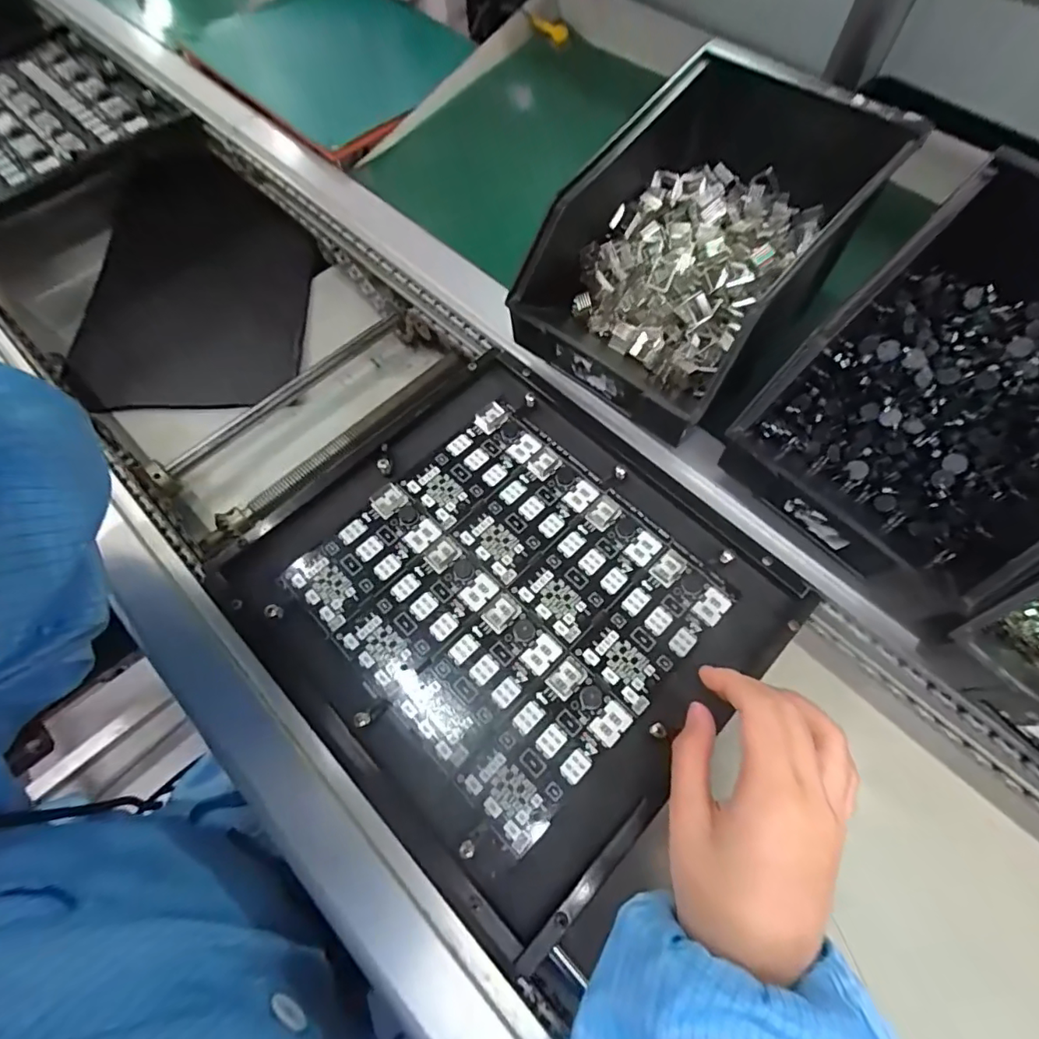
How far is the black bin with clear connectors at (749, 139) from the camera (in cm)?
35.5
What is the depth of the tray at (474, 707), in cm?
33.5
